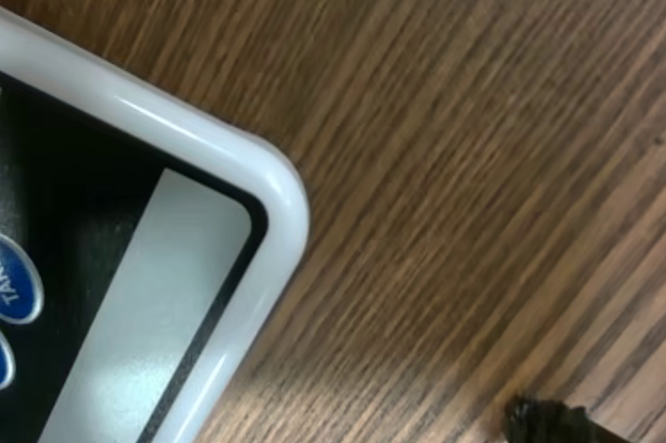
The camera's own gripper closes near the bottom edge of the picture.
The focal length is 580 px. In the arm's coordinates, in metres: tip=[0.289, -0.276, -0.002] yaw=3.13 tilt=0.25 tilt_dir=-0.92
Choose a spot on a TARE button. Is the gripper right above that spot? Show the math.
TARE button: at (0, 271)
Spot straight below the gripper: (261, 391)
Offset right in the image ≈ -0.035 m
Offset up in the image ≈ 0.028 m
Image right, in the arm's axes = (cos(yaw), sin(yaw)) = (cos(3.13), sin(3.13)) = (-1.000, 0.012)
Image up, in the arm's axes = (-sin(yaw), cos(yaw)) = (-0.012, -1.000)
Move = offset right × image right + offset up × image up = -0.035 × (-1.000, 0.012) + 0.028 × (-0.012, -1.000) = (0.035, -0.028) m
Target = tip + move = (0.289, -0.276) + (0.035, -0.028) = (0.324, -0.304) m
Distance to move = √(0.035² + (-0.028)²) = 0.045 m
Lined up (within 0.02 m)? 0.045 ≥ 0.02, so no
